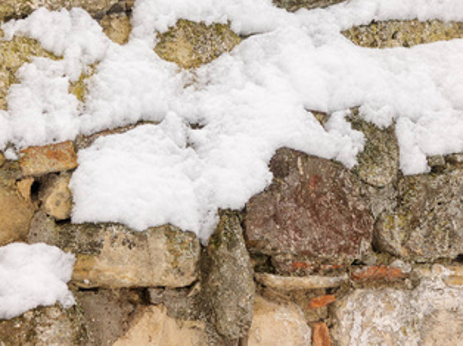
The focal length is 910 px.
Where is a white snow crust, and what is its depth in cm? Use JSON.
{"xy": [8, 279], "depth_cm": 155.7}
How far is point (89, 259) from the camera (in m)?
1.612
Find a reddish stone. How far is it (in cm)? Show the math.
Location: (310, 211)
Opposite edges: (251, 199), (372, 224)
Span in the image = √((372 - 251)² + (224 - 199)²) = 124 px
Actual span ≈ 24.0 cm
Distance = focal length · actual span / span in the image = 910 · 24.0 / 124 = 176.1 cm
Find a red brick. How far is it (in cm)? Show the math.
Location: (378, 274)
Opposite edges: (353, 274), (406, 274)
Span in the image = 406 - 353 = 53 px
Actual span ≈ 11.1 cm
Distance = focal length · actual span / span in the image = 910 · 11.1 / 53 = 190.6 cm
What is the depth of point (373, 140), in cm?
188.8
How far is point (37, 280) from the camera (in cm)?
156.9
